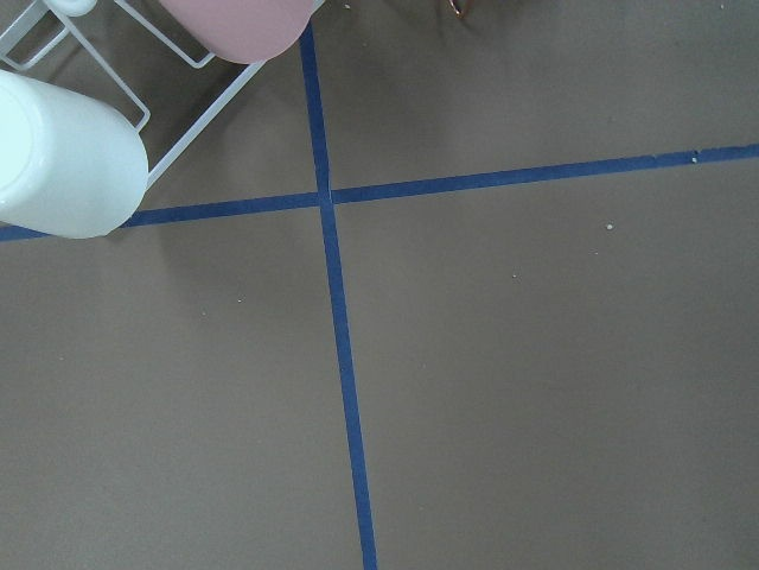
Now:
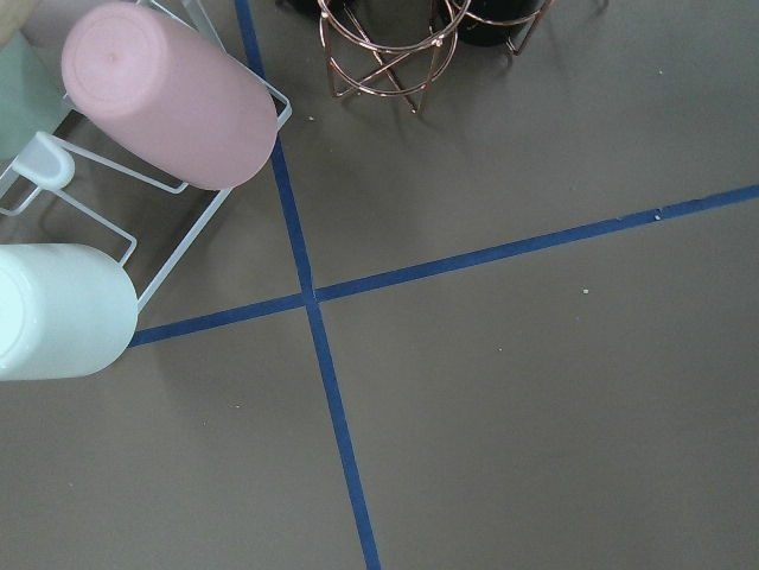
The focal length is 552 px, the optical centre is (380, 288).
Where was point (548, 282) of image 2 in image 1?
[572, 212]
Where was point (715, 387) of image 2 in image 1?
[723, 340]
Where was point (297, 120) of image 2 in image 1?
[332, 6]
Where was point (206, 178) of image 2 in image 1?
[237, 47]
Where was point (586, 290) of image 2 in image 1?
[610, 226]
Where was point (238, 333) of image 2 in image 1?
[248, 226]
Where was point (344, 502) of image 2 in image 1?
[337, 409]
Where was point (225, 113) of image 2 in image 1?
out of view
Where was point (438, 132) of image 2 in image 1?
[480, 39]
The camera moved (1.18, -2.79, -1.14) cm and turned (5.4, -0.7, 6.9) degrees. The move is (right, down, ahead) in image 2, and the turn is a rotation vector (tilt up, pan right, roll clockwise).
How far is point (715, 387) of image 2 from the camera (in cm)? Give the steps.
In image 1: (723, 340)
Lens distortion: small
Corrected for the turn = (723, 340) rotated by (-5.4, 0.7, -6.9) degrees = (743, 351)
Shift in y = 351 - 387 = -36 px
Pixels from centre = 351 - 288 = 63 px
Depth = (focal length × move down - pixels from centre × move ahead) / shift = (552 × (-2.79) - 63 × (-1.14)) / (-36) = (-1540.08 - (-71.82)) / (-36) = -1468.26 / (-36) = 40.8 cm
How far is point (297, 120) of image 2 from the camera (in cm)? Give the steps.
In image 1: (332, 6)
Lens distortion: small
Corrected for the turn = (332, 6) rotated by (-5.4, 0.7, -6.9) degrees = (312, 76)
Shift in y = 76 - 120 = -44 px
Pixels from centre = 76 - 288 = -212 px
Depth = (focal length × move down - pixels from centre × move ahead) / shift = (552 × (-2.79) - (-212) × (-1.14)) / (-44) = (-1540.08 - 241.68) / (-44) = -1781.76 / (-44) = 40.5 cm
